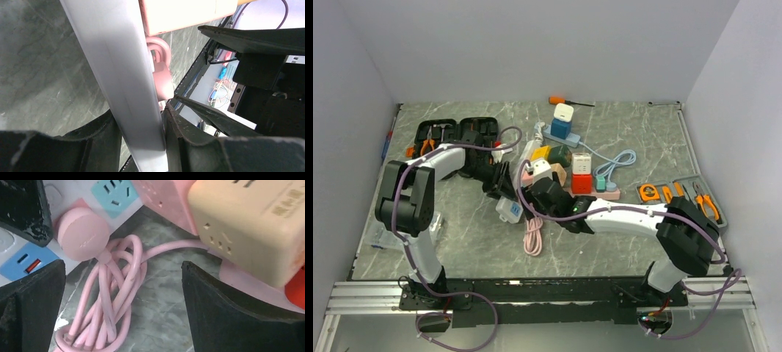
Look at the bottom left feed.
The separation between the fingertips and the teal socket at (114, 189) measures 5.9 centimetres.
Between the pink plug at (82, 234) and the beige cube at (274, 198), the end-of-arm tool is nearest to the pink plug.
